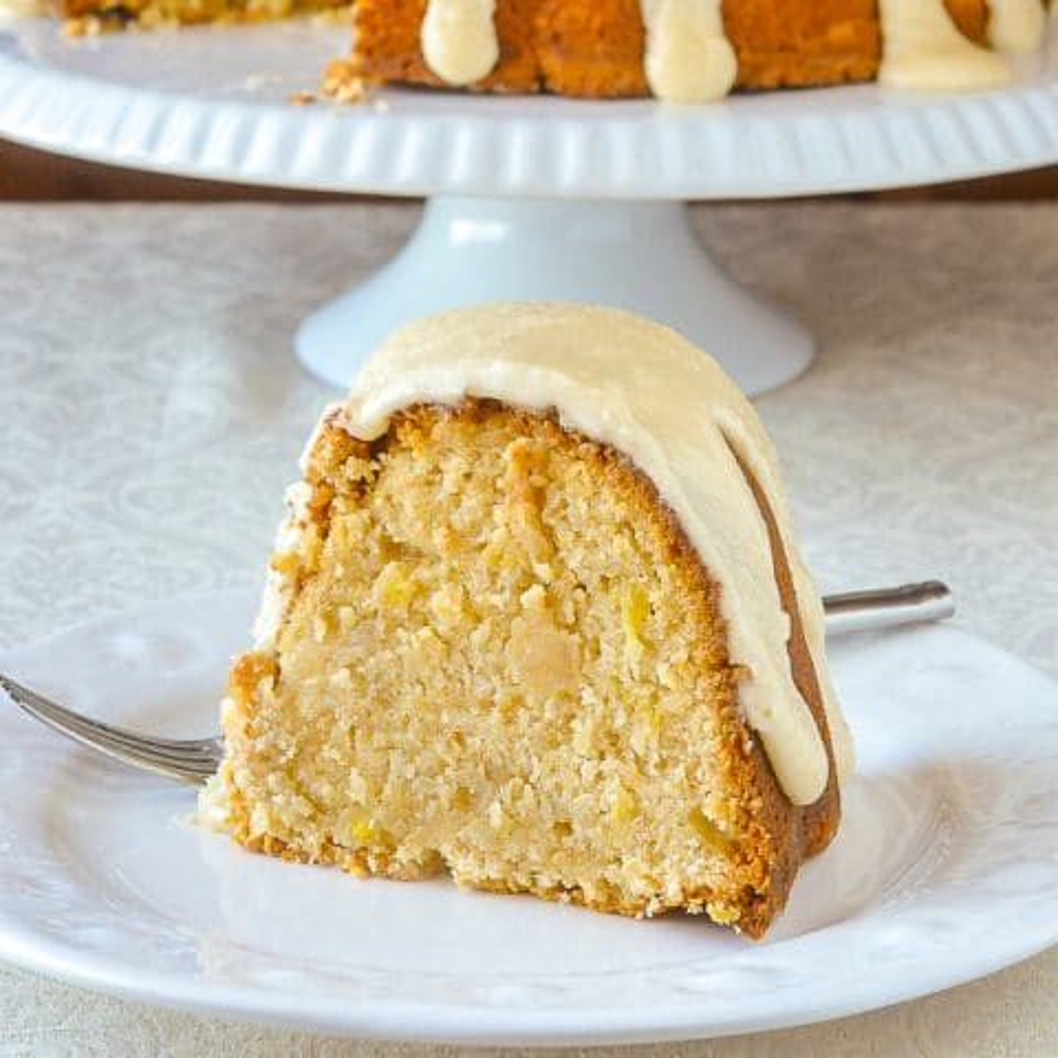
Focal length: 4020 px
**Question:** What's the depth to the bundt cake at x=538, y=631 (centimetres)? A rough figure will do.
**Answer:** 65 cm

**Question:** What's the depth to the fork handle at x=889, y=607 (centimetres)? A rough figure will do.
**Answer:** 74 cm

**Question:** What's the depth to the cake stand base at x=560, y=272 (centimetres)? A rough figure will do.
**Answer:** 98 cm

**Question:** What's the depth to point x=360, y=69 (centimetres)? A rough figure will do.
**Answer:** 92 cm

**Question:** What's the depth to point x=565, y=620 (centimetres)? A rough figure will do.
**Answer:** 65 cm

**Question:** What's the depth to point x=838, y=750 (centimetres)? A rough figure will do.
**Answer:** 68 cm

